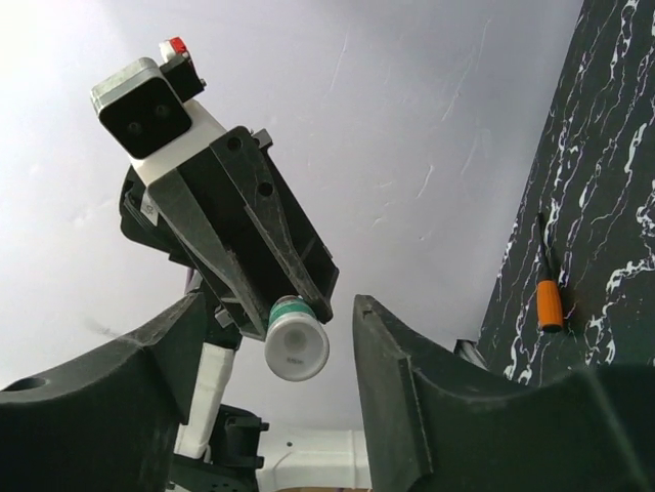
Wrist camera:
<question>Is point (156, 244) out past 9.2 inches from the camera?</question>
<answer>Yep</answer>
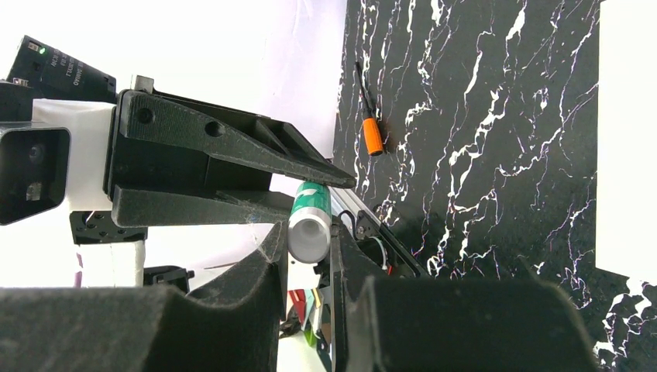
<question>Is point (215, 269) out past 70 inches from the camera?</question>
<answer>Nope</answer>
